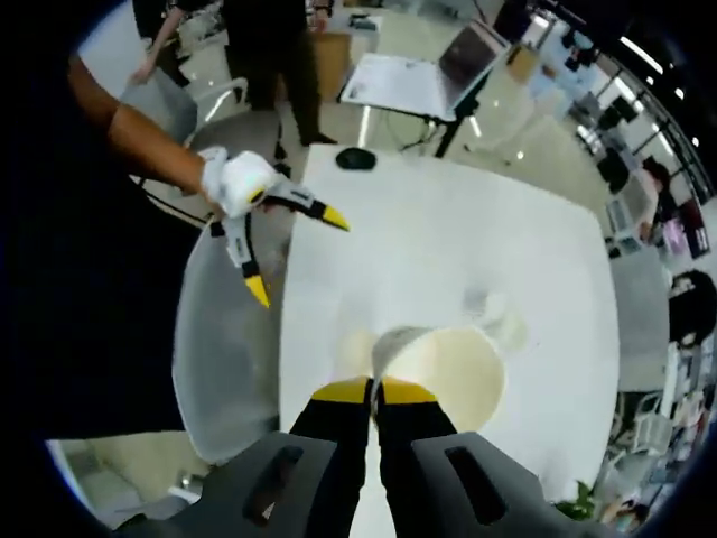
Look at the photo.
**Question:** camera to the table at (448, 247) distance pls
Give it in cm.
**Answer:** 51.1

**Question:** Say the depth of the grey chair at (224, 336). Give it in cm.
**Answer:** 35.4

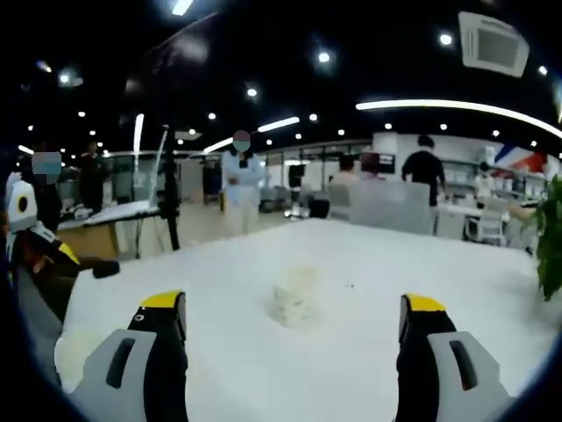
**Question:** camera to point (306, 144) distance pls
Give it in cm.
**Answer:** 539.7

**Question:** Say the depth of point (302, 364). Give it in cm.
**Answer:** 17.7

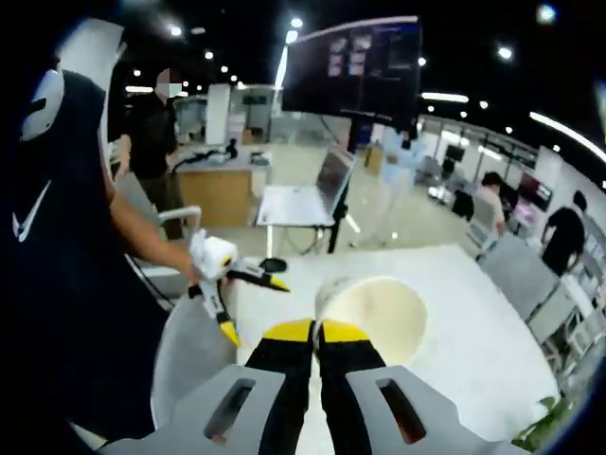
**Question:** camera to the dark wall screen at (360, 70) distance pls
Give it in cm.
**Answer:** 42.8

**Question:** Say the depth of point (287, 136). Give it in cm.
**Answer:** 554.9

